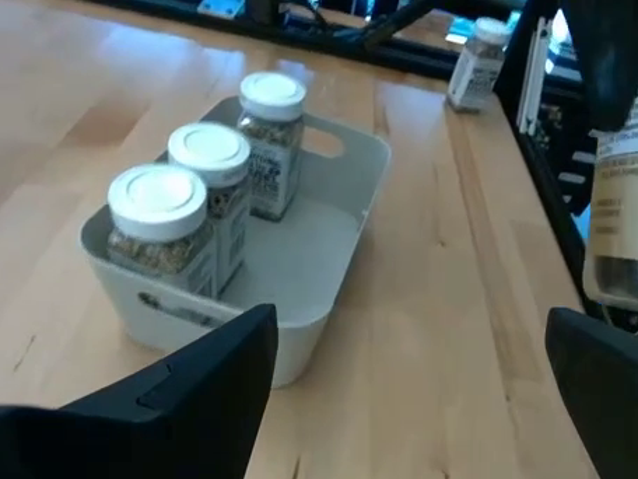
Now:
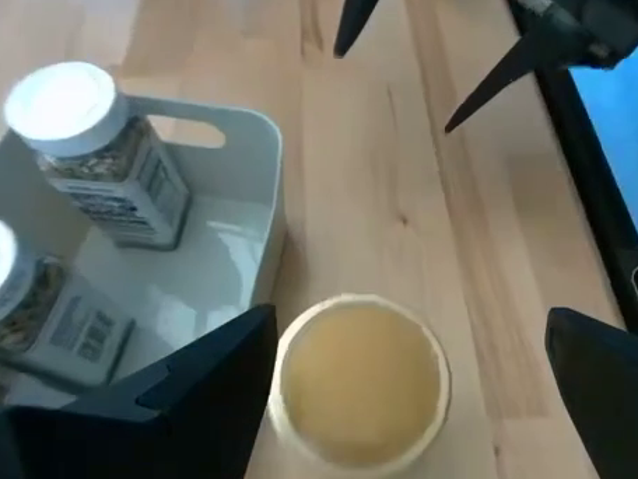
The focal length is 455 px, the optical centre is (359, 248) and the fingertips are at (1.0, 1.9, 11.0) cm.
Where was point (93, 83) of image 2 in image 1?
[293, 85]
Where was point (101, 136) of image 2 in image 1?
[288, 114]
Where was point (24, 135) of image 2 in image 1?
[246, 97]
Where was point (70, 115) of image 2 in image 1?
[278, 96]
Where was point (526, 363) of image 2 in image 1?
[526, 345]
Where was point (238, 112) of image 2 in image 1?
[362, 134]
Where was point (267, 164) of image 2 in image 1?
[371, 173]
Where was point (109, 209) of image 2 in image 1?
[260, 170]
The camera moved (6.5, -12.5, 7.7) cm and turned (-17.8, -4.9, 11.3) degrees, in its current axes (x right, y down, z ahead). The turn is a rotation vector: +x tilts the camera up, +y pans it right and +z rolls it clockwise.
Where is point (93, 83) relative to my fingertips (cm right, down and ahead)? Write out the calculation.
Same point in image 1: (293, 85)
Lens distortion: small
Without the rotation = (293, 85) rotated by (17.8, 4.9, -11.3) degrees = (273, -80)
Shift in x = 273 - 93 = 180 px
Pixels from centre = 273 - 359 = -86 px
Depth = (focal length * move right - pixels from centre * move ahead) / shift = (455 * 6.5 - (-86) * 7.7) / 180 = (2957.5 - (-662.2)) / 180 = 3619.7 / 180 = 20.1 cm
Right of the camera: about -11.9 cm
Down from the camera: about -7.4 cm
Offset = (right, down, depth) - fingertips = (-11.9, -7.4, 20.1) - (1.0, 1.9, 11.0) = (-12.9, -9.3, 9.1) cm
Between the fingers? no
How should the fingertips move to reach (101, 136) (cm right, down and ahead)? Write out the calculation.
Same point in image 1: (288, 114)
Lens distortion: small
Without the rotation = (288, 114) rotated by (17.8, 4.9, -11.3) degrees = (276, -41)
Shift in y = -41 - 136 = -177 px
Pixels from centre = -41 - 248 = -289 px
Depth = (focal length * move down - pixels from centre * move ahead) / shift = (455 * (-12.5) - (-289) * 7.7) / (-177) = (-5687.5 - (-2225.3)) / (-177) = -3462.2 / (-177) = 19.6 cm
Right of the camera = (x - centre x) * depth / focal length = (101 - 359) * 19.6 / 455 = -11.1 cm
Down from the camera = (y - centre y) * depth / focal length = (136 - 248) * 19.6 / 455 = -4.8 cm
Offset = (right, down, depth) - fingertips = (-11.1, -4.8, 19.6) - (1.0, 1.9, 11.0) = (-12.1, -6.7, 8.6) cm
Between the fingers? no
